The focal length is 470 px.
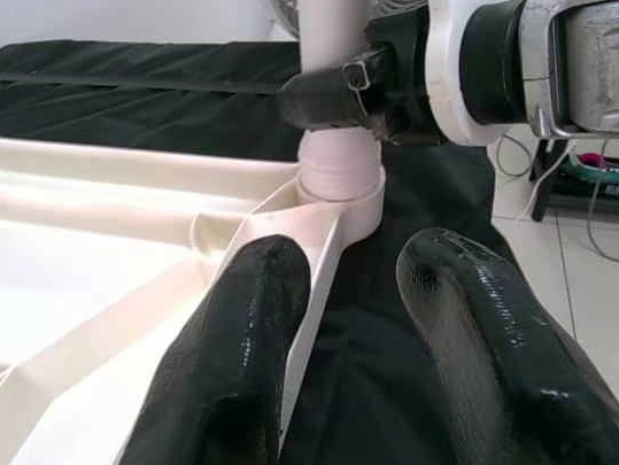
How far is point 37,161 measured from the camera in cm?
36.2

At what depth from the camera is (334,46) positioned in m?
0.221

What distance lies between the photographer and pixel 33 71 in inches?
21.48

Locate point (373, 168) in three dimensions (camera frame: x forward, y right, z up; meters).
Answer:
(0.284, 0.039, 0.039)

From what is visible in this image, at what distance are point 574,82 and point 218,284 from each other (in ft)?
0.449

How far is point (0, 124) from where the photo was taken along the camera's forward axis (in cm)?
46.4

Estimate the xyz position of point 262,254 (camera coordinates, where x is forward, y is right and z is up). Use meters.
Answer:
(0.089, -0.009, -0.004)

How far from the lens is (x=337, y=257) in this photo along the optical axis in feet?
0.945

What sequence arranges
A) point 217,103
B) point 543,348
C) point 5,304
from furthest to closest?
point 217,103, point 5,304, point 543,348

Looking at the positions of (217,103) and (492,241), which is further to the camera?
(217,103)

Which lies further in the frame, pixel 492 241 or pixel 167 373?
pixel 492 241

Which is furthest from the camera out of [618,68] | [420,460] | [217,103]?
[217,103]

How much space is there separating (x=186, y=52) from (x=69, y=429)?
436mm

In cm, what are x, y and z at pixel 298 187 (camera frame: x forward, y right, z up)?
(29.7, -0.7, 2.8)

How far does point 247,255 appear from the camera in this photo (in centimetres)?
8.9

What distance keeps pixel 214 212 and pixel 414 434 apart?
16.8 cm

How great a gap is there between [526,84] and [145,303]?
0.691 feet

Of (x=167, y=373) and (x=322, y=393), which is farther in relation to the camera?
(x=322, y=393)

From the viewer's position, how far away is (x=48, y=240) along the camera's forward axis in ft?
1.071

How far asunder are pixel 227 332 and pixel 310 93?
18.2 centimetres

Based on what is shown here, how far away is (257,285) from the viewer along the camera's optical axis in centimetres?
7.7

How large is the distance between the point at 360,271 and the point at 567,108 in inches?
6.10

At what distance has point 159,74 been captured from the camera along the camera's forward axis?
0.503 metres
